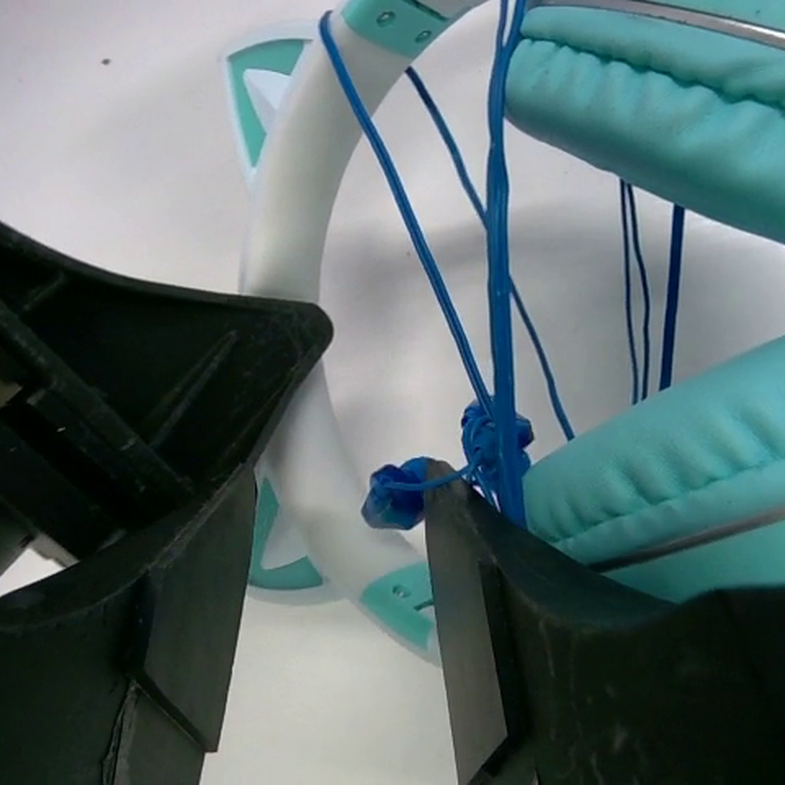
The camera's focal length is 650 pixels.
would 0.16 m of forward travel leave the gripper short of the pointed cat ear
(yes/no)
No.

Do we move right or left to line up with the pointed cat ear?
Left.

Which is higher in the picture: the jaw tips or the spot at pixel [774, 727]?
The jaw tips.

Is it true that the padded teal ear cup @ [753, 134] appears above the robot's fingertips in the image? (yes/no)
Yes.

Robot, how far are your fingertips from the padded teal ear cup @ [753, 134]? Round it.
Around 0.10 m.

